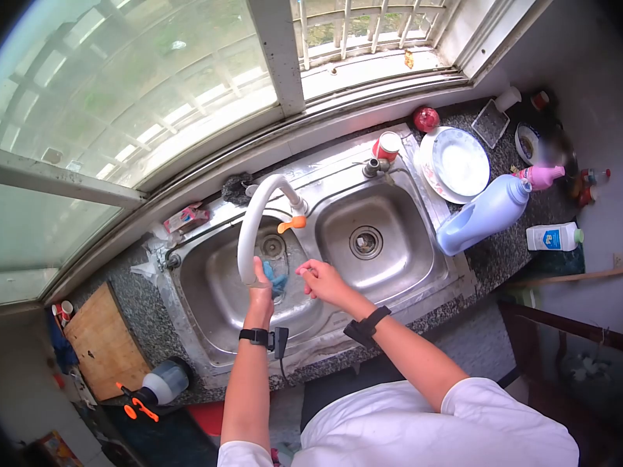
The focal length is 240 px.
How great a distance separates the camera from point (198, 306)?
0.666m

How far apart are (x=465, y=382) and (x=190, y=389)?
794mm

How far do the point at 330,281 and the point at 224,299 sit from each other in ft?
1.616

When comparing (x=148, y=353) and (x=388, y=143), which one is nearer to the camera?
(x=388, y=143)

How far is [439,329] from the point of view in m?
1.298

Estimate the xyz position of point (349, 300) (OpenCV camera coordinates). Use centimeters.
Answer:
(7.3, 12.8, 44.0)

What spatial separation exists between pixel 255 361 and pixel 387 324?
25.4 centimetres

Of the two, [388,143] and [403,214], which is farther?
[403,214]

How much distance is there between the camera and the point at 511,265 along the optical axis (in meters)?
0.564

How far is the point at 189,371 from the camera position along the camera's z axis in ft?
1.982

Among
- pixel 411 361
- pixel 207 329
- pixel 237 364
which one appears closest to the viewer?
pixel 411 361

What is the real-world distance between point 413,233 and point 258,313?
0.520 meters

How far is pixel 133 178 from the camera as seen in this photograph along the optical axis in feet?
1.858

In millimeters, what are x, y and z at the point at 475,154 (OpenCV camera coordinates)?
(477, -235, 551)

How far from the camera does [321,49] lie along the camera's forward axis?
1.748ft

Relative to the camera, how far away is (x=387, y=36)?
1.755 ft

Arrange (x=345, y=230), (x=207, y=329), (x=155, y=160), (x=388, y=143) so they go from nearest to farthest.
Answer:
(x=388, y=143)
(x=155, y=160)
(x=207, y=329)
(x=345, y=230)

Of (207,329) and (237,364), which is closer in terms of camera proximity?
(237,364)

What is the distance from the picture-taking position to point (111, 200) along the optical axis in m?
0.399

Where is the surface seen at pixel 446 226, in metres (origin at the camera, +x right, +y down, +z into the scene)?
(0.335, -0.018, 0.527)

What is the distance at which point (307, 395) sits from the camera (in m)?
0.624

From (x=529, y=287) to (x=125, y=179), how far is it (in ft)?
6.645

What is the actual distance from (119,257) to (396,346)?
857 mm
